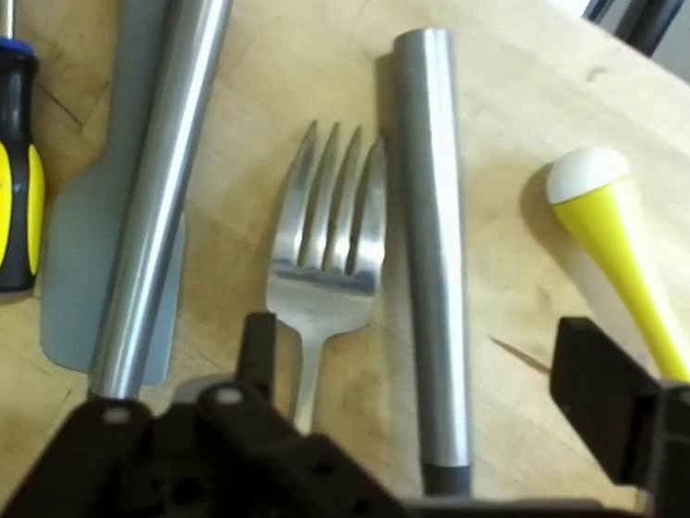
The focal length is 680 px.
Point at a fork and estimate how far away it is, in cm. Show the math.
Location: (329, 237)
Edge pixels: (269, 270), (377, 288)
Apparent size = √((377 − 269)² + (288 − 270)²) = 109 px
Physical size ≈ 4.0 cm
Distance from the camera = focal length × physical size / apparent size = 680 × 4.0 / 109 = 25.0 cm
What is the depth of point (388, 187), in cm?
26.2
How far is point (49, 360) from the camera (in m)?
0.277
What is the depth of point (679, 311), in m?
0.262
